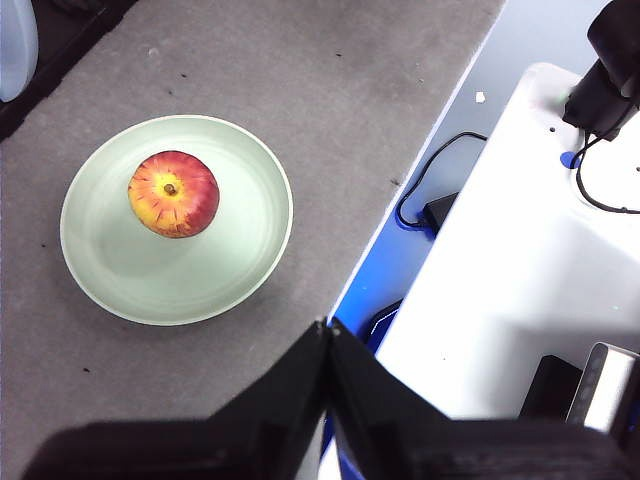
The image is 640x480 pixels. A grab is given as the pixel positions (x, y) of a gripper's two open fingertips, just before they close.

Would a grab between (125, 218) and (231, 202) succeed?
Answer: Yes

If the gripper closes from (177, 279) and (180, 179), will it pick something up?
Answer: No

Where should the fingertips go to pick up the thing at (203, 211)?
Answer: [[129, 227], [224, 173]]

